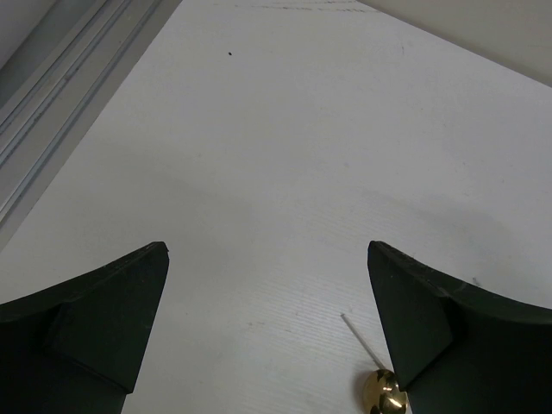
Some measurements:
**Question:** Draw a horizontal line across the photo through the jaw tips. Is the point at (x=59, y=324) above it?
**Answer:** No.

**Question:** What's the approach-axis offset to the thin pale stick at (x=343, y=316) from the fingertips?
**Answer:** ~3.3 centimetres.

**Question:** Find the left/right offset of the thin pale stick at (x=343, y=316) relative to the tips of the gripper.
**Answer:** Right: 6.3 centimetres.

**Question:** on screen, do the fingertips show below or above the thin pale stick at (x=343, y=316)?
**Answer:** Above.

